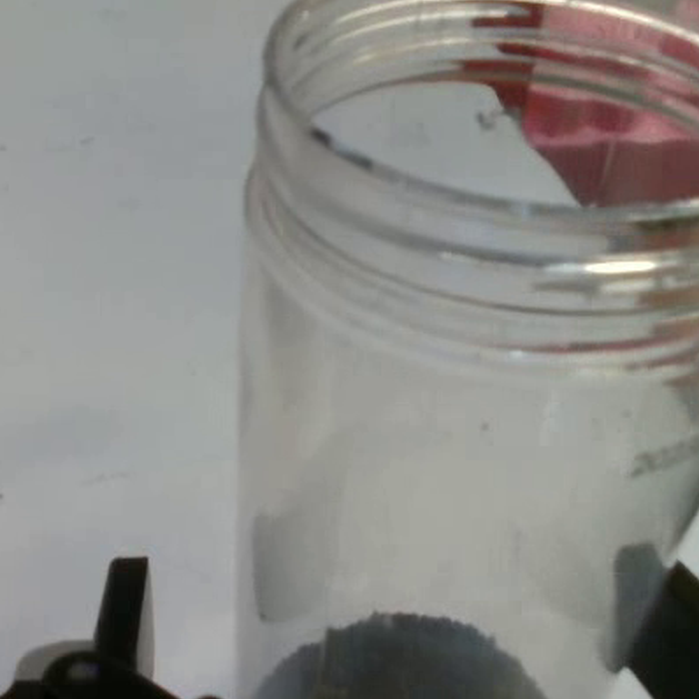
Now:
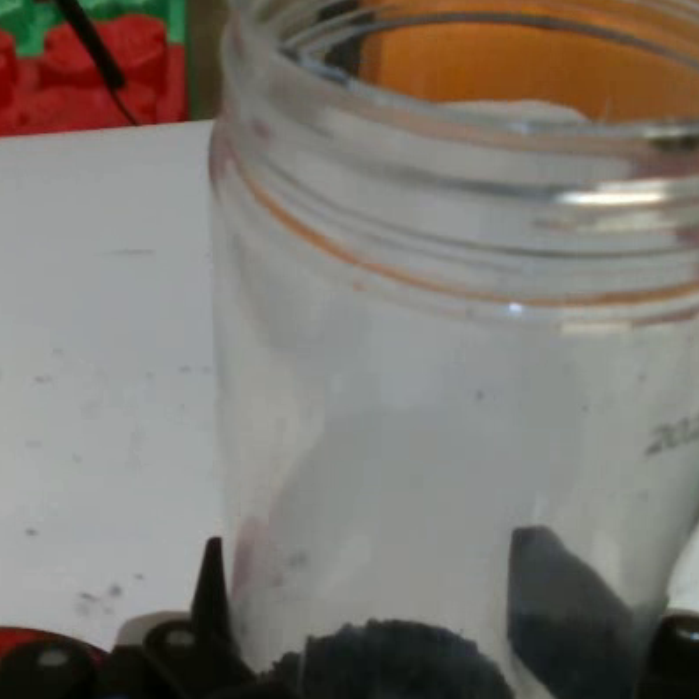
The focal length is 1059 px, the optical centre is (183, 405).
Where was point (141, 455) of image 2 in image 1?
out of view
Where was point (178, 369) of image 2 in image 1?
out of view
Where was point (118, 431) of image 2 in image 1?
out of view
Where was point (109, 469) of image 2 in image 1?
out of view
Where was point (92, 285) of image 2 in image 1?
out of view
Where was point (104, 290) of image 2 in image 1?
out of view
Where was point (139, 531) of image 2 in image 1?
out of view
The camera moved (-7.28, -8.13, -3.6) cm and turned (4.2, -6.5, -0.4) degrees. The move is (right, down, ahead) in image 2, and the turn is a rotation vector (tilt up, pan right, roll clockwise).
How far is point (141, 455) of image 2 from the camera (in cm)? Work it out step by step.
Same point in image 1: out of view, so can't triangulate
Estimated depth ≈ 49.1 cm
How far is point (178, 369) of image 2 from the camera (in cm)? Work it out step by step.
Same point in image 1: out of view, so can't triangulate
Estimated depth ≈ 53.9 cm
